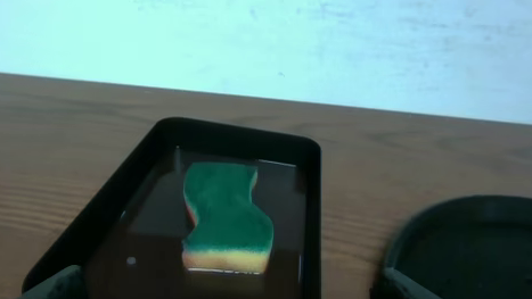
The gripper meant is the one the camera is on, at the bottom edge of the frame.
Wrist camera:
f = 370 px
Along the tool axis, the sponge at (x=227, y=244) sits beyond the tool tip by 0.156 m.
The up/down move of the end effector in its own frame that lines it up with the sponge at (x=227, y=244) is 0.115 m down.
